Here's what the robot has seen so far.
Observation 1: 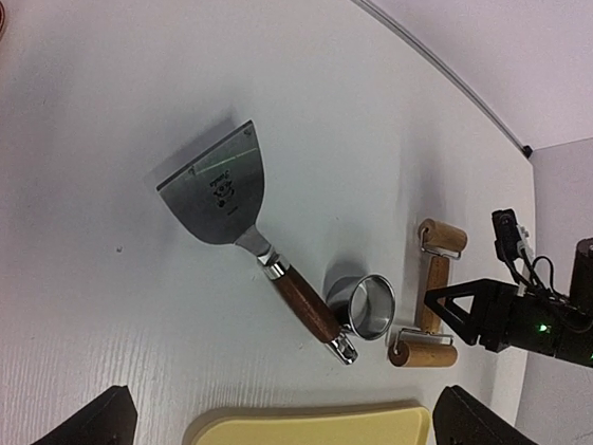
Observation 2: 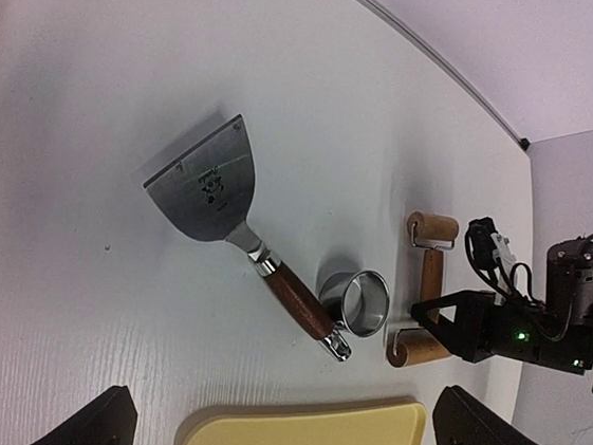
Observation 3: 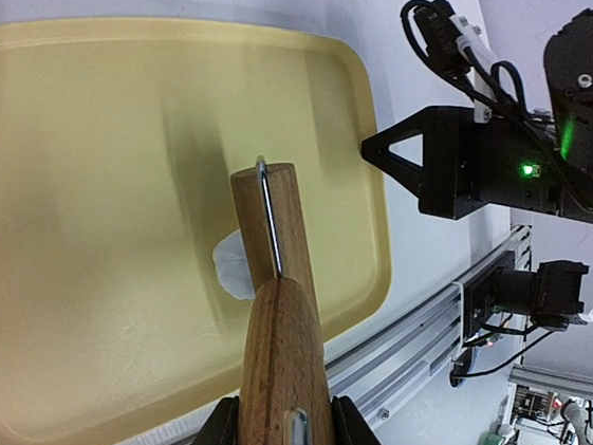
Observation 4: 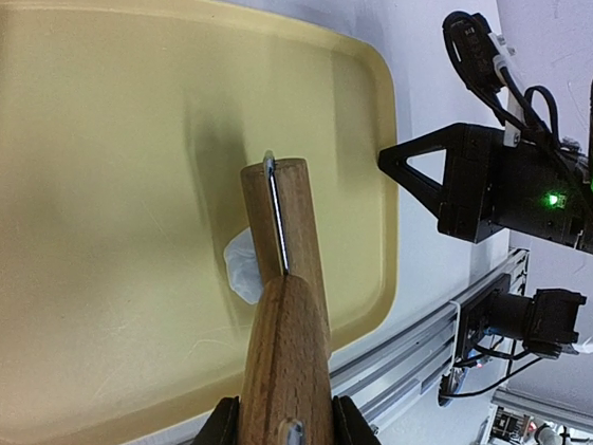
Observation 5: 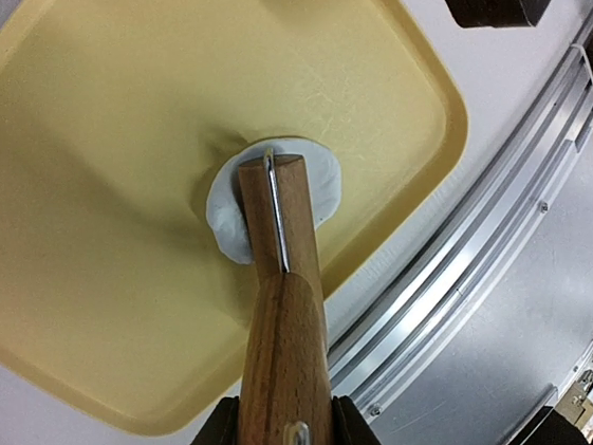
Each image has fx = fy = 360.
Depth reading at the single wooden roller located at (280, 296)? Approximately 124mm.
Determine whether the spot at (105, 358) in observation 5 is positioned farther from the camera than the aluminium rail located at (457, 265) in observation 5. No.
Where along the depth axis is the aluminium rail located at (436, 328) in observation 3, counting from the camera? Approximately 370mm.
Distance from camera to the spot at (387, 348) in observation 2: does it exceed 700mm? No.
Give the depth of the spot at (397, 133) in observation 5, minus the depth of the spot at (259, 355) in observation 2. -61mm.
